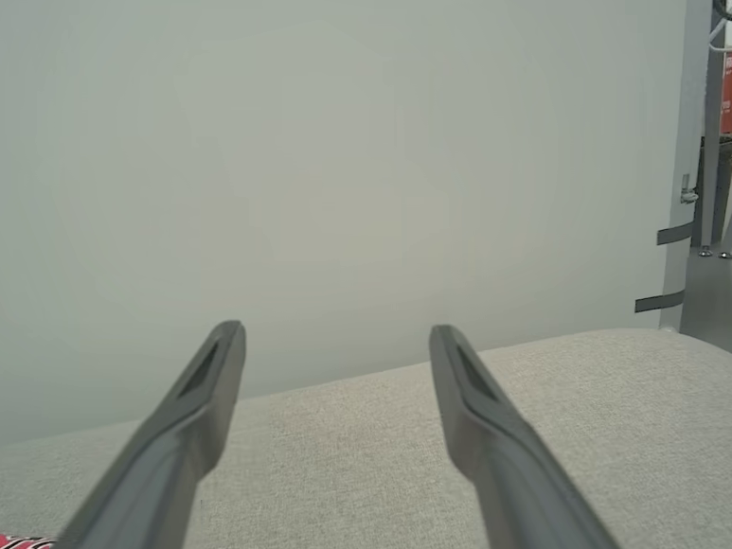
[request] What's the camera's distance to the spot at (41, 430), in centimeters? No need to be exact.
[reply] Estimated at 63 centimeters.
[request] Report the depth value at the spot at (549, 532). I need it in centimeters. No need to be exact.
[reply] 6 centimeters, roughly.
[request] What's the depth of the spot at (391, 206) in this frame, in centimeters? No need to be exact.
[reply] Approximately 54 centimeters.
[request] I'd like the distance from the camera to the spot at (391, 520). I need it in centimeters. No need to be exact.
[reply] I'd say 27 centimeters.
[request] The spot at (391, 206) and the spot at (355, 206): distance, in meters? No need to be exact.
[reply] Best guess: 0.04 meters.
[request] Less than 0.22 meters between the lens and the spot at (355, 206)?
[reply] No
